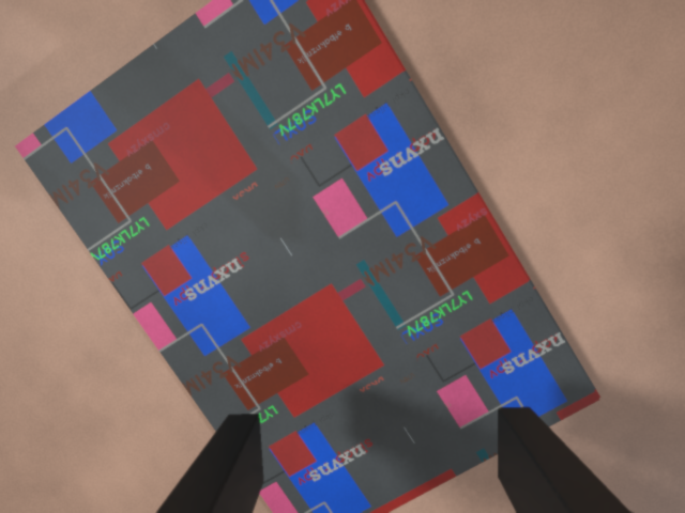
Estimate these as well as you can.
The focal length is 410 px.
Left or right: which way must the jaws travel to line up with the book?
Confirmed: left.
Okay so which is closer to the fingers, the point at (61, 386) or the point at (215, 202)?
The point at (215, 202), it's closer.
After going 3 inches forward, am I still short of the book? Reply YES or NO.
NO
Check: the point at (219, 410) lies to the left of the end effector? Reply YES or NO.
YES
If the gripper moves 1 inch in the direction it points, is it still short of the point at (219, 410), or not? Reply YES or NO.
YES
